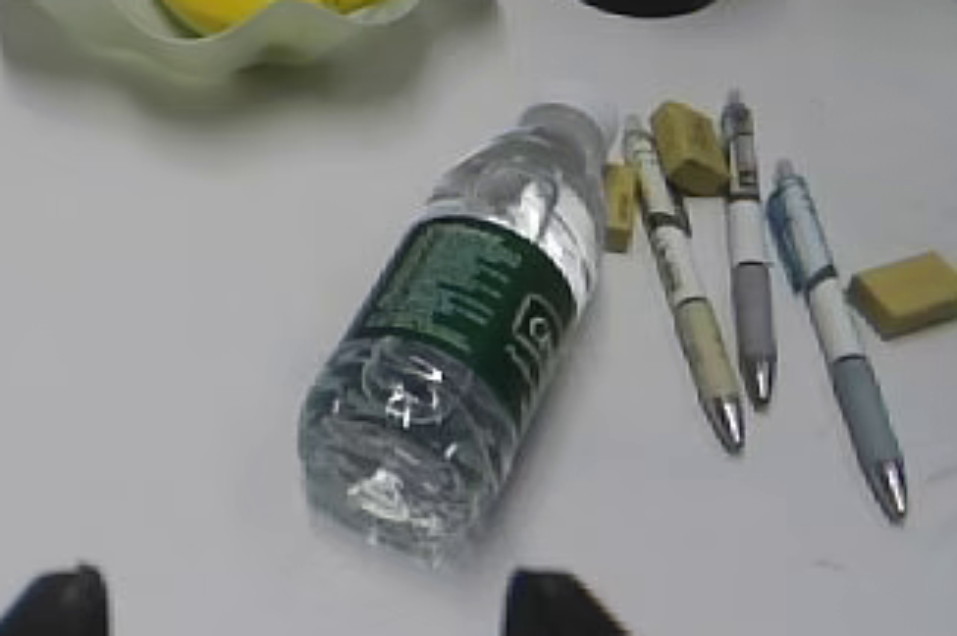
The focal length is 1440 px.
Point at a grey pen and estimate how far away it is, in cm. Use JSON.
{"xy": [793, 213], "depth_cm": 49.6}
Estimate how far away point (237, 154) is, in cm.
51.6
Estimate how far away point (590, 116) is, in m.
0.478
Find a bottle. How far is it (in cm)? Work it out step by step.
Location: (422, 404)
Edge pixels: (383, 271), (554, 357)
Apparent size = √((554 - 383)² + (357 - 271)²) = 191 px
True size ≈ 5.4 cm
Distance = focal length × true size / apparent size = 1440 × 5.4 / 191 = 40.7 cm
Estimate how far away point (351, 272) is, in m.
0.478
